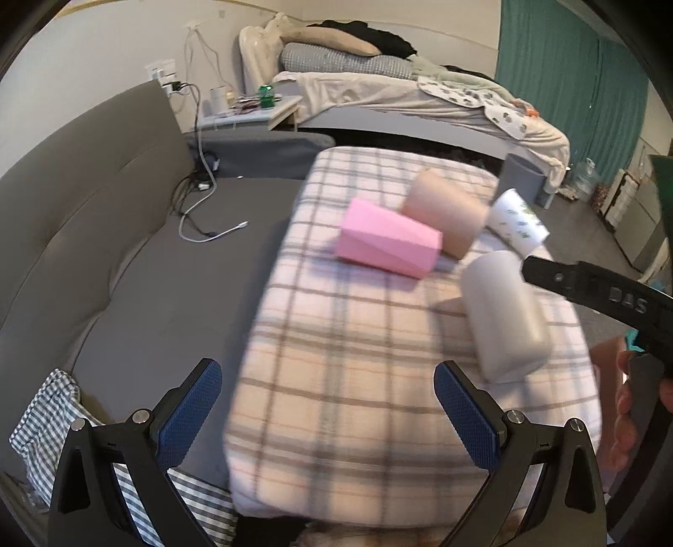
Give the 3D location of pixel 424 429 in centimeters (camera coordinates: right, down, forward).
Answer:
(7.5, 10.9, 16.9)

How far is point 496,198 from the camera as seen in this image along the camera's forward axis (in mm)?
344

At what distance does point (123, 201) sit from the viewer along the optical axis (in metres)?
0.514

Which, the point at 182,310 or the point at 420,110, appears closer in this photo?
the point at 182,310

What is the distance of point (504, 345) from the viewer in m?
0.161

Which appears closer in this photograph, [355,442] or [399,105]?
[355,442]

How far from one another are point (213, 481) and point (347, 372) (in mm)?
309

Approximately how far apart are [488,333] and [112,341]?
0.662 meters

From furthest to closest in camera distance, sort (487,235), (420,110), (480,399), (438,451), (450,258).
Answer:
(420,110) > (487,235) > (450,258) > (438,451) > (480,399)

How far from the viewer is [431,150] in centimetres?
154.5

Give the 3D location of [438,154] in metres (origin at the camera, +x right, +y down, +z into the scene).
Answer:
(0.797, -0.955, 1.548)

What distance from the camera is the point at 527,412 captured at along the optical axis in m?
0.164

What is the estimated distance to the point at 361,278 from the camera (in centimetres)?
26.5

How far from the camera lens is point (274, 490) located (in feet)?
0.466

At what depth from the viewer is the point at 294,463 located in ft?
0.512

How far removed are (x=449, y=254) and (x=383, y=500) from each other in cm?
26.9

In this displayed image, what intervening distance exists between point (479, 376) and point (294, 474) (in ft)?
0.574
